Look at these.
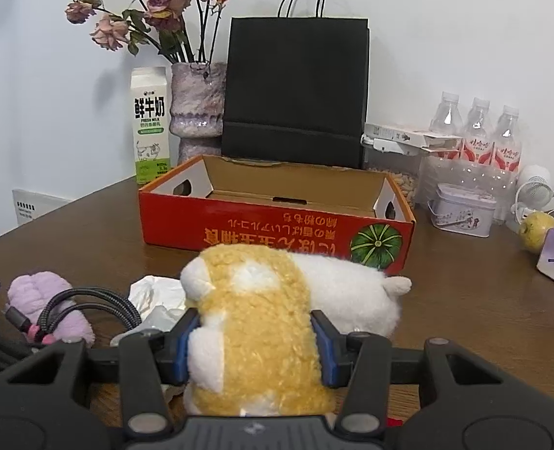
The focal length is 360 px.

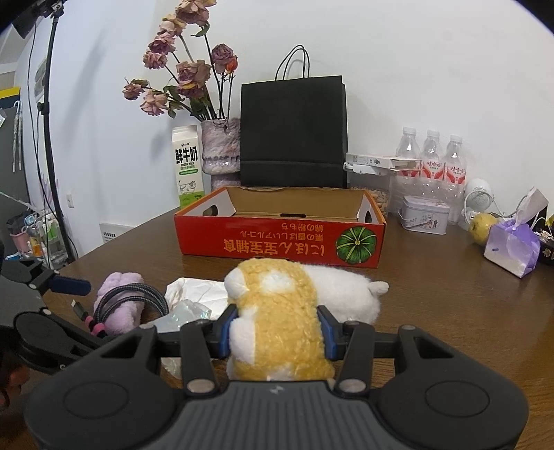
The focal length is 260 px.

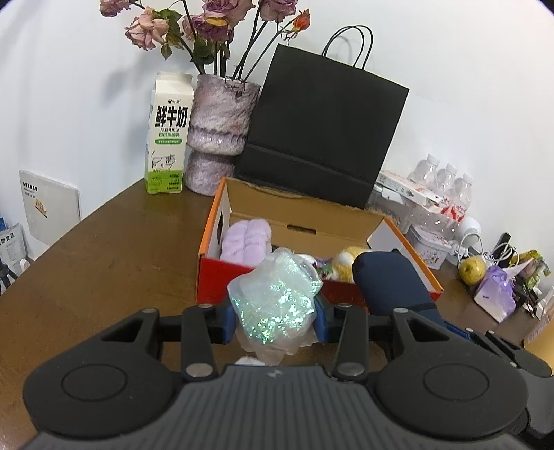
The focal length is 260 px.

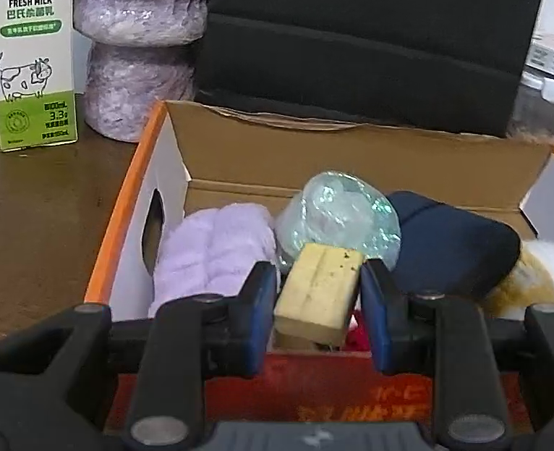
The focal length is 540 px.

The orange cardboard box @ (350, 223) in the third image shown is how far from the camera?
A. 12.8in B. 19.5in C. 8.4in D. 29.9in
B. 19.5in
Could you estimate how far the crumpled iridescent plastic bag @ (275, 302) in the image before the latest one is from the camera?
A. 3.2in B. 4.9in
B. 4.9in
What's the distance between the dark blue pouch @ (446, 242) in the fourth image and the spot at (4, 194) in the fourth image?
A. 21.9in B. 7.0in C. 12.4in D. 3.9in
C. 12.4in
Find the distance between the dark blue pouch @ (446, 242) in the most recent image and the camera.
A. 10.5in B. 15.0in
A. 10.5in
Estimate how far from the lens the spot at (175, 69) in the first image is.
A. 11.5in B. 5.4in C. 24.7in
C. 24.7in
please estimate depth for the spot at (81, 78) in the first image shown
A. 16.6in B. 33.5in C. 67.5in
B. 33.5in
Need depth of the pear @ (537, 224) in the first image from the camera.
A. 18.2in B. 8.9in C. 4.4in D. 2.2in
A. 18.2in
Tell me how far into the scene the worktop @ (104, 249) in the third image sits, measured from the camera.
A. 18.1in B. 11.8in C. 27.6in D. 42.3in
B. 11.8in
